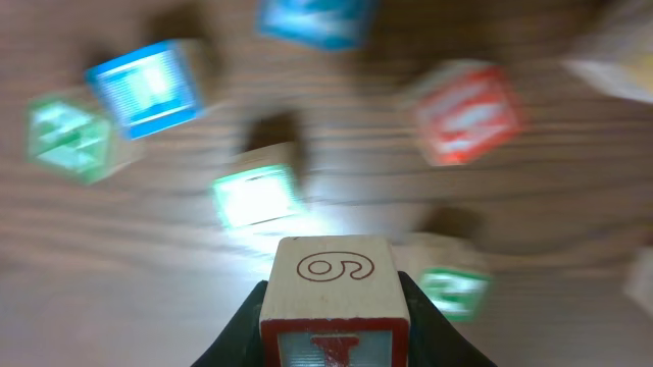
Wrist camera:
farther one between the spot at (574, 251) and the spot at (632, 80): The spot at (574, 251).
the spot at (545, 47) depth estimate: 14.4 cm.
the spot at (521, 161) distance to camera: 16.5 cm.
the spot at (49, 85) camera distance: 15.9 cm.
viewer distance to the spot at (552, 310): 20.3 cm.
the spot at (225, 134) distance from lens: 16.5 cm.
3D dist the spot at (225, 134) to the spot at (552, 310): 22.0 cm.
